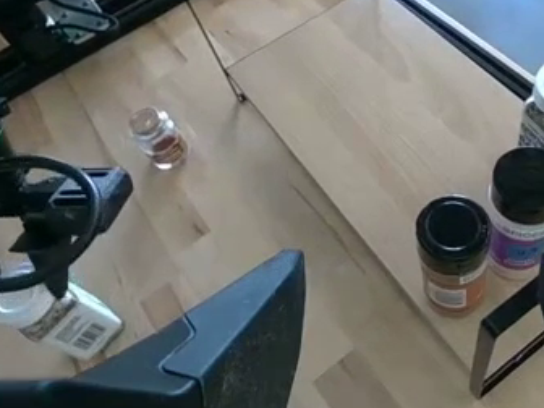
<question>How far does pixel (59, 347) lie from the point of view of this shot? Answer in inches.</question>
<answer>I'd say 18.5 inches.</answer>
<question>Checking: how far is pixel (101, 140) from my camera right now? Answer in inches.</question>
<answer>Roughly 25.2 inches.</answer>
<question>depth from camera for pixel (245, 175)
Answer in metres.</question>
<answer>That's 0.554 metres.</answer>
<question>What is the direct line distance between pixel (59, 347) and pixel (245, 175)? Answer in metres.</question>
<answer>Straight line: 0.220 metres.</answer>
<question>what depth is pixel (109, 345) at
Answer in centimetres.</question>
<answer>Looks like 50.2 centimetres.</answer>
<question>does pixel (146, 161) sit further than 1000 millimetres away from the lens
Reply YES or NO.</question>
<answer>NO</answer>
